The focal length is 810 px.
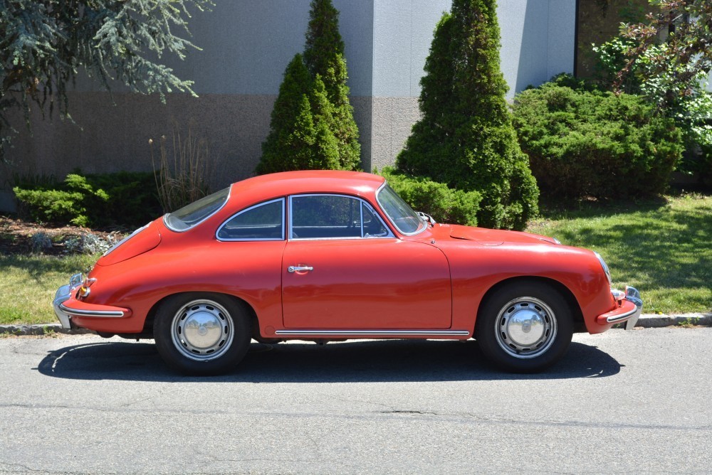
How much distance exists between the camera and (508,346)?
6.18 metres

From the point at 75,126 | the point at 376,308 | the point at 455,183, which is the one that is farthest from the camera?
the point at 75,126

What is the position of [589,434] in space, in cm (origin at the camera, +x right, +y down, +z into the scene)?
(143, 121, 496)

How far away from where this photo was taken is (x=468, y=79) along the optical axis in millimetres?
11164

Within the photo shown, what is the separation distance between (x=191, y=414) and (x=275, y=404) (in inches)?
22.3

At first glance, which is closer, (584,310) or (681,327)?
(584,310)

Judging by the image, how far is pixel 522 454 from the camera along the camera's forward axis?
4.65 metres

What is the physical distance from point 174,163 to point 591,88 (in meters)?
7.40

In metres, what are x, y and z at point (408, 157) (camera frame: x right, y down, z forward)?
(0.75, -1.14, 11.59)

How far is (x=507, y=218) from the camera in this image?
11297 millimetres

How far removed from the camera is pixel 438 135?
453 inches

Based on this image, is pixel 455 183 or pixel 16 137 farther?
pixel 16 137

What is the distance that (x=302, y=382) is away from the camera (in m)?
6.07

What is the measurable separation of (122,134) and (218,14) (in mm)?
2482

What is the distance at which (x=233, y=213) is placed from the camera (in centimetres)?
632

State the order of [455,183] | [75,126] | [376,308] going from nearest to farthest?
[376,308]
[455,183]
[75,126]

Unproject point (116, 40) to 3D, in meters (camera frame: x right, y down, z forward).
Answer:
(-2.93, -2.42, 9.95)

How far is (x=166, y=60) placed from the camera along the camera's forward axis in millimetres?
12961

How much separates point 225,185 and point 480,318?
7.51 meters

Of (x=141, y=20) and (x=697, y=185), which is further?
(x=697, y=185)

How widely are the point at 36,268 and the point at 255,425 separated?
534cm

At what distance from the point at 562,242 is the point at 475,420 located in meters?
5.98

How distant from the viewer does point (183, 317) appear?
609 centimetres
